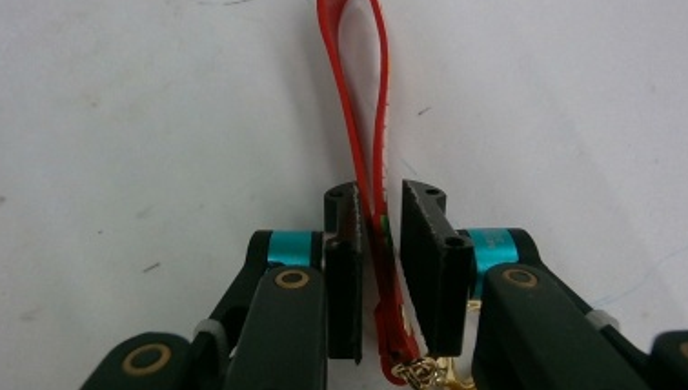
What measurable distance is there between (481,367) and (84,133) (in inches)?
4.46

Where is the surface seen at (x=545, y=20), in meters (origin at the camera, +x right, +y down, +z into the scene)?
(0.063, -0.055, 0.125)

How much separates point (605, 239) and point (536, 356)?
8.3 cm

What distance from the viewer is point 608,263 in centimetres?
11.5

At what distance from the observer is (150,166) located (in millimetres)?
108

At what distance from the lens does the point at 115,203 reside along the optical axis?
0.105 meters

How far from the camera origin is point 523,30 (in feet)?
0.406

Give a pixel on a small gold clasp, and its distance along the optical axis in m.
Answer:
[437,379], 0.087 m

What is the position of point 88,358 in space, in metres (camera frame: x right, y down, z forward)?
(-0.065, 0.042, 0.099)

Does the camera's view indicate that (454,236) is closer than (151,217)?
Yes

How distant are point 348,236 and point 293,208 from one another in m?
0.036

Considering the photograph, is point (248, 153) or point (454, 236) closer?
point (454, 236)

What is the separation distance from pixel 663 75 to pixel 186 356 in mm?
155

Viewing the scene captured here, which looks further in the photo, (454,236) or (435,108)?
(435,108)

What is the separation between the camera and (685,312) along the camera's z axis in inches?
4.50

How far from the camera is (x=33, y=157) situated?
4.17 inches

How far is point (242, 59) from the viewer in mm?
115

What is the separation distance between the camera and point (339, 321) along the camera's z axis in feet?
0.248
